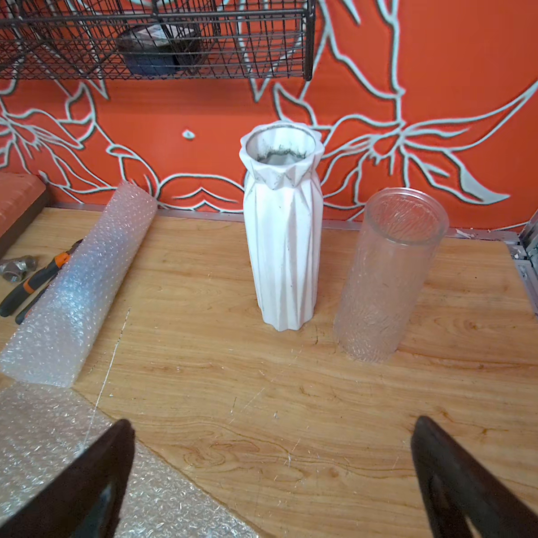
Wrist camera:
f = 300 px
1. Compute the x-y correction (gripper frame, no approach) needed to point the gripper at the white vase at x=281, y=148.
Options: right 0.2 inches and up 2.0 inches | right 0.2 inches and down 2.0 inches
right 0.2 inches and up 2.0 inches
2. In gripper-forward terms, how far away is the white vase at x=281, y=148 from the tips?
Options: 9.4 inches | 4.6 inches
9.4 inches
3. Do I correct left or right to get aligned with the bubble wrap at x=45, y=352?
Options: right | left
left
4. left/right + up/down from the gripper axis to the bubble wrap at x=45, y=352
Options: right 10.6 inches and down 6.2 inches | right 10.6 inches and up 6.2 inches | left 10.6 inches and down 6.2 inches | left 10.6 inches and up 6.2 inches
left 10.6 inches and down 6.2 inches
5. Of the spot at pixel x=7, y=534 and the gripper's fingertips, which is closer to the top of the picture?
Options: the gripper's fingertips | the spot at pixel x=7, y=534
the gripper's fingertips
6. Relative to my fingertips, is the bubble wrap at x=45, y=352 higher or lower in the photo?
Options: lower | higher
higher
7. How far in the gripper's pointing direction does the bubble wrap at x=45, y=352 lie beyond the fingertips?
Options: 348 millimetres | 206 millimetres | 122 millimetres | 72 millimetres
206 millimetres
